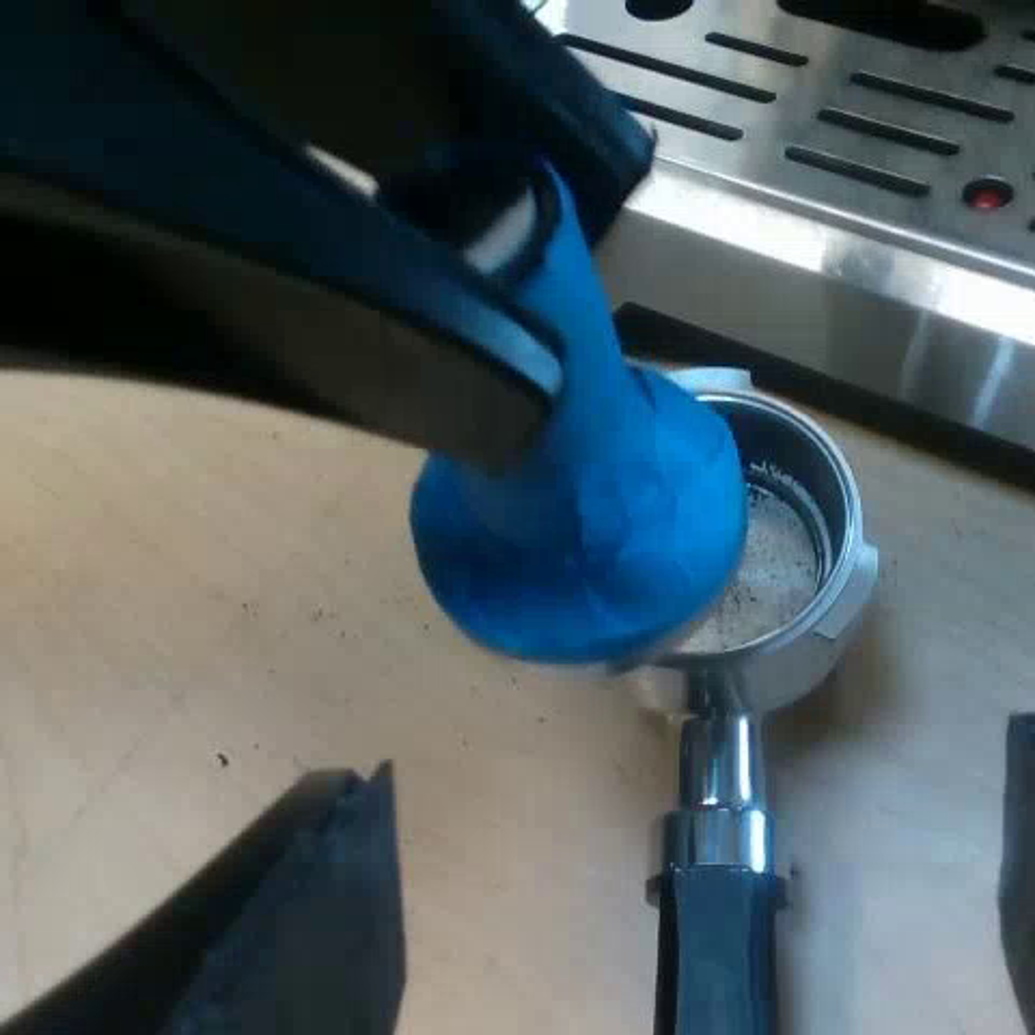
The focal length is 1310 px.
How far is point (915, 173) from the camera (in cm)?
30.2
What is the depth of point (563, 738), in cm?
29.1
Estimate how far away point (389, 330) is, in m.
0.13
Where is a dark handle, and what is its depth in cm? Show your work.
Location: (714, 971)
Endpoints: (658, 949), (773, 953)
Size in pixels = sqrt((773 - 658)**2 + (953 - 949)**2) = 115 px
Actual size ~ 2.0 cm
Depth = focal length * actual size / size in pixels = 1310 * 2.0 / 115 = 22.8 cm
